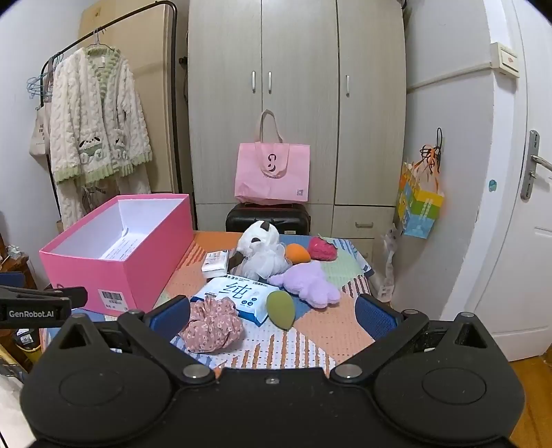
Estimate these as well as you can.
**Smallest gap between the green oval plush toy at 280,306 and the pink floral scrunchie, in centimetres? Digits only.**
4.7

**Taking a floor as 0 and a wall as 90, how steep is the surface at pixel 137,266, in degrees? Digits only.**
89

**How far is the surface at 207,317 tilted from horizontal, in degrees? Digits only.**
16

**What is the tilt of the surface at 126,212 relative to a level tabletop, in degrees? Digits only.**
90

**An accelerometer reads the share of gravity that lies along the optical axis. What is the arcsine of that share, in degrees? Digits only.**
23

